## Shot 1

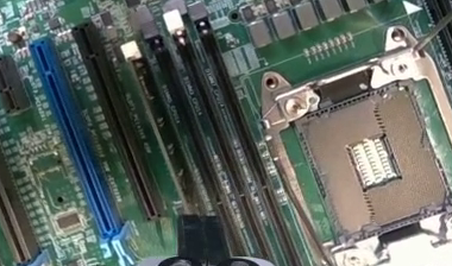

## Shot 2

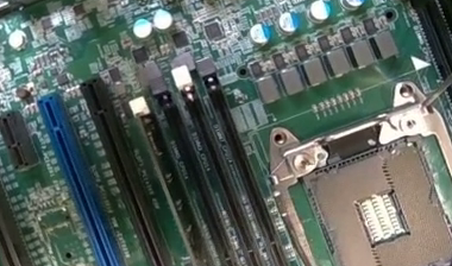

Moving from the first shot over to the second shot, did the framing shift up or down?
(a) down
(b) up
b
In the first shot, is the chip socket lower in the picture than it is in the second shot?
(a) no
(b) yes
a
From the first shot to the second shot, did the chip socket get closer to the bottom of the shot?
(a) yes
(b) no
a
